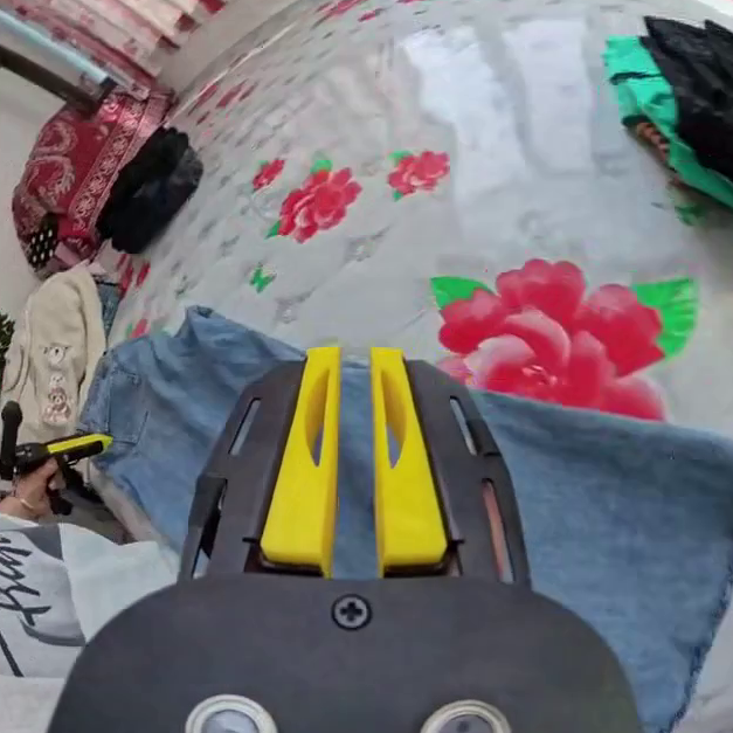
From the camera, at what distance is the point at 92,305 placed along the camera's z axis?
2.773 ft

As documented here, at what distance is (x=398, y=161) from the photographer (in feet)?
1.441

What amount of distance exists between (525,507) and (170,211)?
106.7 centimetres

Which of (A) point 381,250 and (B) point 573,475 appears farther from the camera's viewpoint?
(A) point 381,250

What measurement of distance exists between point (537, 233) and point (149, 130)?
2380 millimetres

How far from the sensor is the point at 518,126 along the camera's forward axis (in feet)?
1.164

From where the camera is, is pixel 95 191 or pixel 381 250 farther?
pixel 95 191

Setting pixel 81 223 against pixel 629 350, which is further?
pixel 81 223

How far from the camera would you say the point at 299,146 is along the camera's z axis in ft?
1.906

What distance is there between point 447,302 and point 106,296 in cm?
112.4

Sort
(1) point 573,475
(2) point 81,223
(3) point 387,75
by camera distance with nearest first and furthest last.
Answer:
(1) point 573,475 → (3) point 387,75 → (2) point 81,223

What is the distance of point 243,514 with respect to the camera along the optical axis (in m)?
0.064

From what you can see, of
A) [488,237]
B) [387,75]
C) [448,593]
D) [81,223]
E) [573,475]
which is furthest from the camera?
[81,223]

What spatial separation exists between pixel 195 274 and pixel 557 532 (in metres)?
0.748

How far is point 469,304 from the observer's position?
33.8 cm

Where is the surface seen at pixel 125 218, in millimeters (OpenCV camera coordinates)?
(-706, -439, 748)

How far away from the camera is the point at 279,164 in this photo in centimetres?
59.5

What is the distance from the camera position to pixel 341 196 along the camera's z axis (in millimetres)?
474

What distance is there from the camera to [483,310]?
329mm

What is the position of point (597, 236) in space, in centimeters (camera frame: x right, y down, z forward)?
(24.6, -13.4, 28.3)

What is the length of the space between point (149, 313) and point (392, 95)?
0.754 m

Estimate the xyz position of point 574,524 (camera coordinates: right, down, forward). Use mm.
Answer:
(177, 133, 229)

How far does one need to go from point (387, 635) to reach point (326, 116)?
779 millimetres
